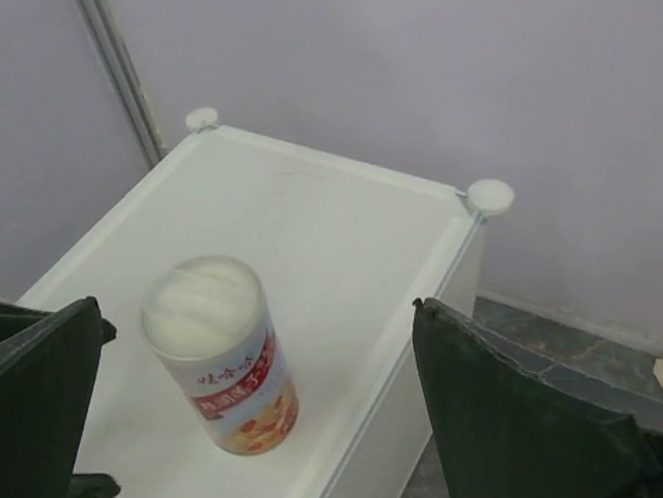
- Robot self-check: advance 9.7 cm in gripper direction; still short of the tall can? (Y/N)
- N
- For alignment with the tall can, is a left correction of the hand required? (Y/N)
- Y
